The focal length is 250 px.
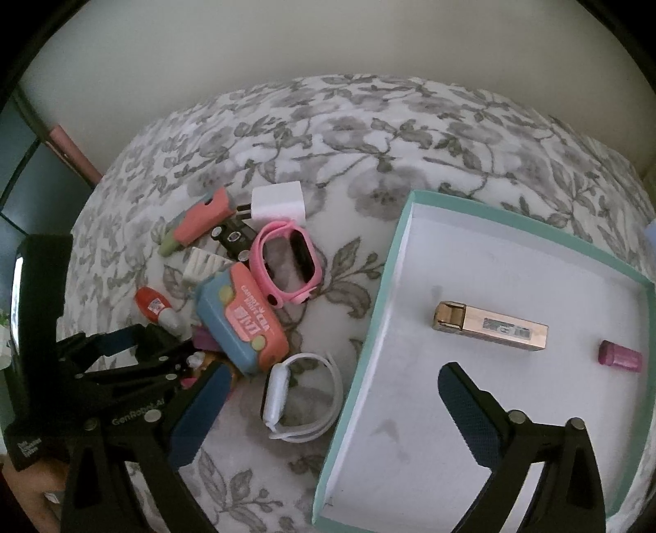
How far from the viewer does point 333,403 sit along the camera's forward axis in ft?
0.50

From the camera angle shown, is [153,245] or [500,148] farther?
[153,245]

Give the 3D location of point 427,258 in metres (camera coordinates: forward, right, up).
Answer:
(0.175, 0.069, 0.023)

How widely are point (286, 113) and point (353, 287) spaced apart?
0.937ft

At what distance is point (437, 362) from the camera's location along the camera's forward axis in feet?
0.48

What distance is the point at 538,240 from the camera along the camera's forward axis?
0.486ft

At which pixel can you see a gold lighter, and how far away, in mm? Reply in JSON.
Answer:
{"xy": [492, 325], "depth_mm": 128}

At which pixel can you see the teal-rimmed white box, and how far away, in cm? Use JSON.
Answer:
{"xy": [369, 340], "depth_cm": 13.6}

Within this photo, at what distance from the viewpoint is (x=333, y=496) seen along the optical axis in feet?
0.42

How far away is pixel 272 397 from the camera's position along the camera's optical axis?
12.5 cm

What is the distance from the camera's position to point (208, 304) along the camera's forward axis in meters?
0.13

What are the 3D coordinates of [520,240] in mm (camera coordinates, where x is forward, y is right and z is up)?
(159, 150, 38)

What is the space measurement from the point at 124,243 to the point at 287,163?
26.1 centimetres

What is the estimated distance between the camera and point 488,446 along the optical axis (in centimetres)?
5.8

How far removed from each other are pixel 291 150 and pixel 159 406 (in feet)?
0.87

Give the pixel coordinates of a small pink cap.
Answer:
[618, 356]

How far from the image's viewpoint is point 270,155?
248 millimetres

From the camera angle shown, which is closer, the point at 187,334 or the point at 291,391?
the point at 291,391

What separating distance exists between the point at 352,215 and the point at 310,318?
91 millimetres
